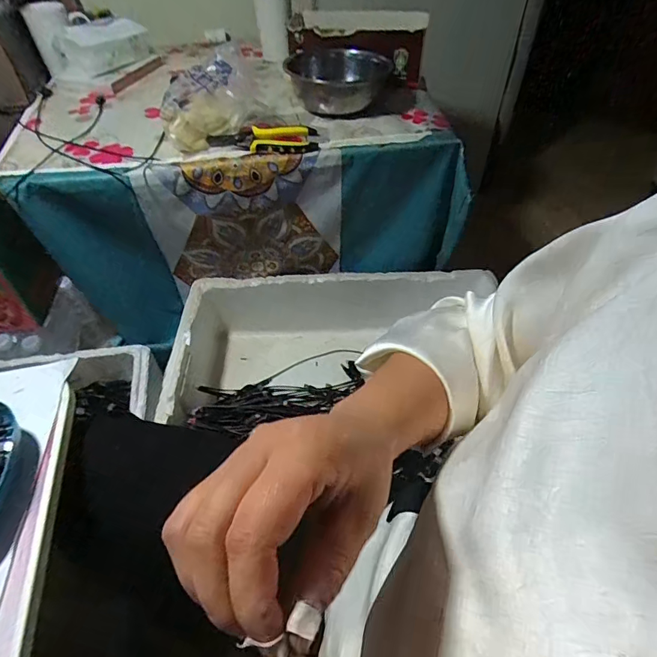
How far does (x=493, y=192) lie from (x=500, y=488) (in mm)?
639

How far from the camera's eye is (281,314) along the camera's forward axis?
92.2cm

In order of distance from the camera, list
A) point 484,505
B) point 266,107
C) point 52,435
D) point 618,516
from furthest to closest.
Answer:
point 266,107
point 52,435
point 484,505
point 618,516

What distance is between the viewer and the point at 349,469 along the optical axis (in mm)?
190

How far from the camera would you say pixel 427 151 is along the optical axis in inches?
28.10

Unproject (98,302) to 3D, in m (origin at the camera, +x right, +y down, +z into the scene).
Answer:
(-0.431, -0.048, 0.829)

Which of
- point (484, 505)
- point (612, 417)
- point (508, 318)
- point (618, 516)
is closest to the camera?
point (618, 516)

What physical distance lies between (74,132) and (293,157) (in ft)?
1.207

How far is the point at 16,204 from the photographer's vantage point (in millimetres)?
632

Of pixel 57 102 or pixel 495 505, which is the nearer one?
pixel 495 505

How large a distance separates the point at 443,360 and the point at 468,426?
0.060 metres

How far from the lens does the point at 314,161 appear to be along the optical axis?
68.6 cm

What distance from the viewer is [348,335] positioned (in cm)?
92.6

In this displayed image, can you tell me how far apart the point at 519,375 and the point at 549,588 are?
13.2 centimetres

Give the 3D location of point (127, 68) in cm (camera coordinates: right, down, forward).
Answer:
(-38.7, -50.0, 85.0)

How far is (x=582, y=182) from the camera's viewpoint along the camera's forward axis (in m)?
0.781

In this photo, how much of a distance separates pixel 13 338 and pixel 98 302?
17.9 centimetres

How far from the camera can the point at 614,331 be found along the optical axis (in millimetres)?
220

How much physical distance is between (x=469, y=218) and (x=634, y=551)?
0.683m

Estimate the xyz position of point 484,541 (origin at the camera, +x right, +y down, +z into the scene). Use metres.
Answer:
(0.078, 0.106, 0.221)

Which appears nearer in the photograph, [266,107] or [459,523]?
[459,523]

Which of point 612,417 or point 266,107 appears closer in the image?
point 612,417

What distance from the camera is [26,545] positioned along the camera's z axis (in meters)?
0.324
